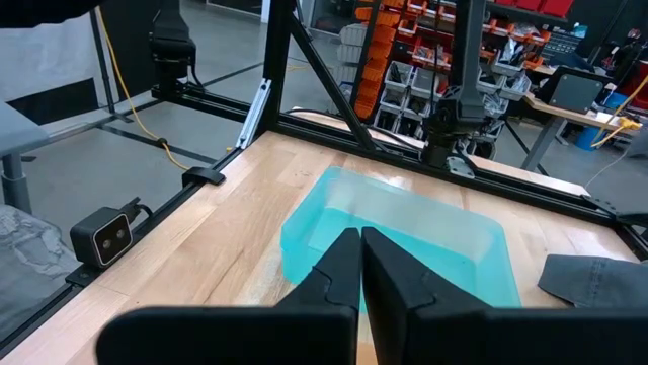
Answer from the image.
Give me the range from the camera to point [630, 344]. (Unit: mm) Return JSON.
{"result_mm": 35}
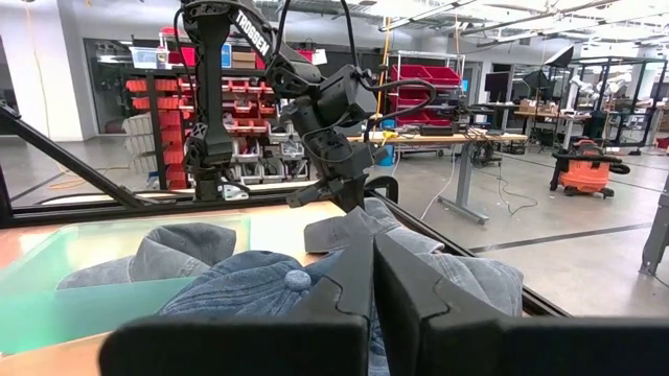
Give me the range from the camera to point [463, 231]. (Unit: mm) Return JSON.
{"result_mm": 2588}
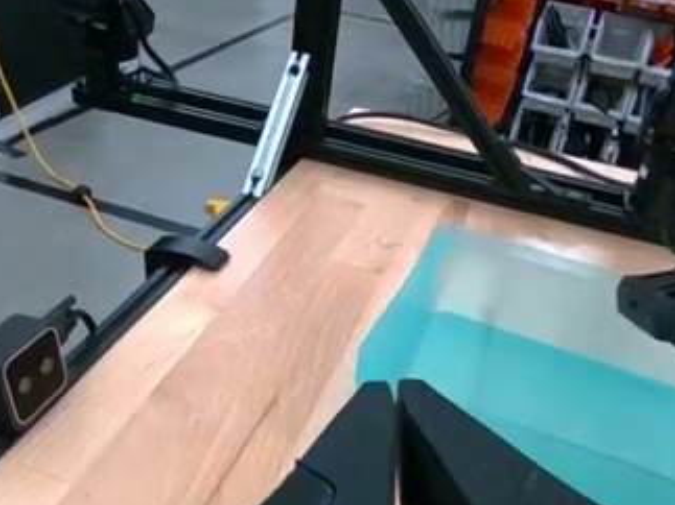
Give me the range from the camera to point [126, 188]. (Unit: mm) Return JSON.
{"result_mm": 2101}
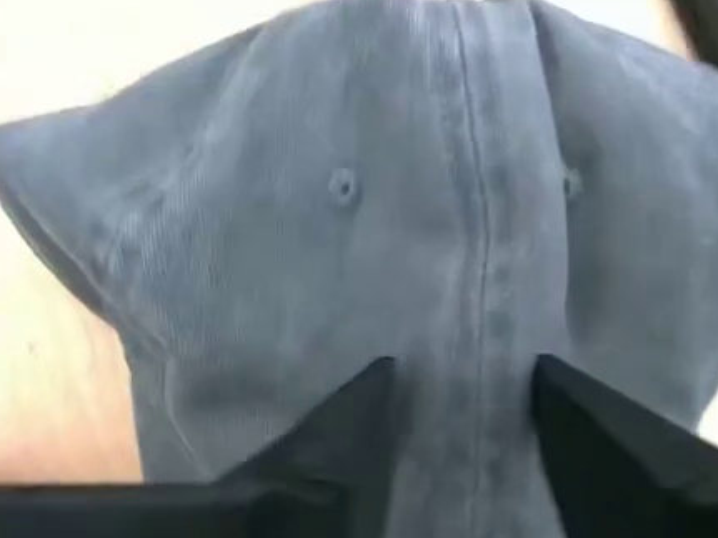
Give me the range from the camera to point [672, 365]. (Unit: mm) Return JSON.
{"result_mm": 100}
